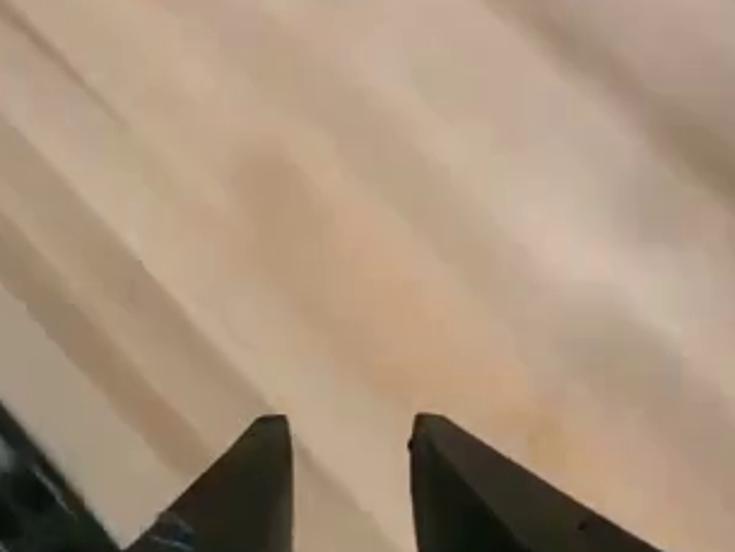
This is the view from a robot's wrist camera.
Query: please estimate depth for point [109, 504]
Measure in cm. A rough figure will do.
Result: 41 centimetres.
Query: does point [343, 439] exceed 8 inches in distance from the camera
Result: Yes.
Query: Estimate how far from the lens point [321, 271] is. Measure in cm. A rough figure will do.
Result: 32 centimetres.
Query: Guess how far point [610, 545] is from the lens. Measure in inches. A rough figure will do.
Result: 3 inches.
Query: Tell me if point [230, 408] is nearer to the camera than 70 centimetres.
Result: Yes.
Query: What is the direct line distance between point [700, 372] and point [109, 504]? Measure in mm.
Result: 299 millimetres.
